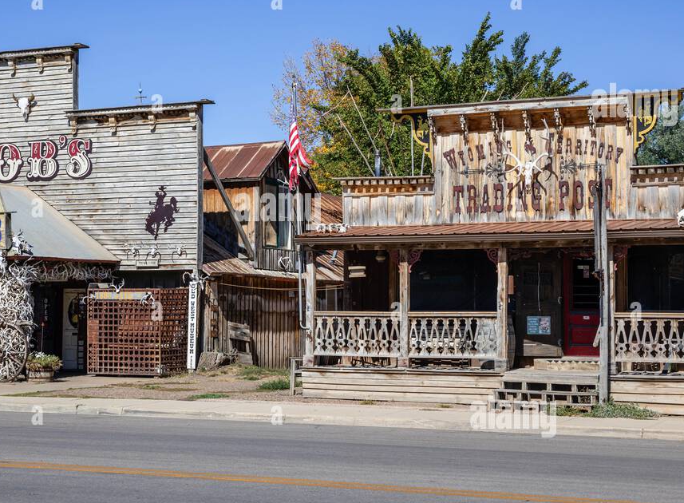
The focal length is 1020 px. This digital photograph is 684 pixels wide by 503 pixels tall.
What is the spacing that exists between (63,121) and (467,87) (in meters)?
15.9

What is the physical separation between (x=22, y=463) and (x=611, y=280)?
1219 cm

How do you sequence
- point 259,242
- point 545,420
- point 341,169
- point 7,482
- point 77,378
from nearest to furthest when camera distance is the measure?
point 7,482, point 545,420, point 77,378, point 259,242, point 341,169

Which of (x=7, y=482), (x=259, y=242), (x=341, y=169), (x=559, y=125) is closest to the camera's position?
(x=7, y=482)

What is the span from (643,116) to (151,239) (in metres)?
13.8

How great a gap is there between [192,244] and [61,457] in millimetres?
15962

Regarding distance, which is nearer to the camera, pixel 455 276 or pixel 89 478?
pixel 89 478

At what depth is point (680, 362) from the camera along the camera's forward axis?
1951 cm

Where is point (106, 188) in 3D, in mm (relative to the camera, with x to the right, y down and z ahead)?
(-6776, -1805, 29154)

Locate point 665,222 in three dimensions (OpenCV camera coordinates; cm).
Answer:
(623, -56, 2024)

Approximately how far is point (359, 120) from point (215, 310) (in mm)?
15341

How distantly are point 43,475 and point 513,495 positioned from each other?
4.91 meters

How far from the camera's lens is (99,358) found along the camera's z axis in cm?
2722

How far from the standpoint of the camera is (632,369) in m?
20.8

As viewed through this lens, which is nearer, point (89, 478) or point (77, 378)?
point (89, 478)

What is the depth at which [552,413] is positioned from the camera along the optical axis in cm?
1852

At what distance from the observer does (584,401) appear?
19.5 metres

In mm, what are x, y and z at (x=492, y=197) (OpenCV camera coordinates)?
(3232, -1165, 22381)

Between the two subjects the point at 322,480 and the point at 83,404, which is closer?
the point at 322,480

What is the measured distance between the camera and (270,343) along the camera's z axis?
30817 millimetres

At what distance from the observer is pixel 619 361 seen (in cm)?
1995

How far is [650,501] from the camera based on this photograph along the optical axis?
9.81m

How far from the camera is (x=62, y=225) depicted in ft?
93.5
